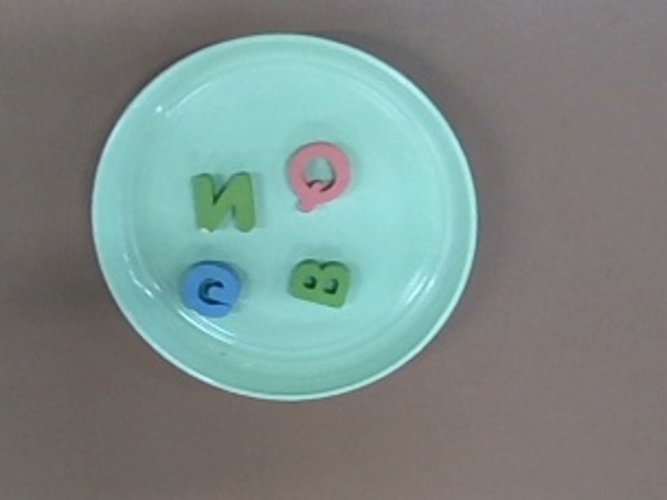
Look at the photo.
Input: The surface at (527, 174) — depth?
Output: It's 0.456 m away.
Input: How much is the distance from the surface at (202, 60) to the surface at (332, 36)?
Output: About 0.067 m.
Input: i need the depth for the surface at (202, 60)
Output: I'd say 0.418 m.
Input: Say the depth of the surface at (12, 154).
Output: The surface at (12, 154) sits about 0.458 m away.
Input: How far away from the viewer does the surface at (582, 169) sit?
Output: Depth: 0.455 m.
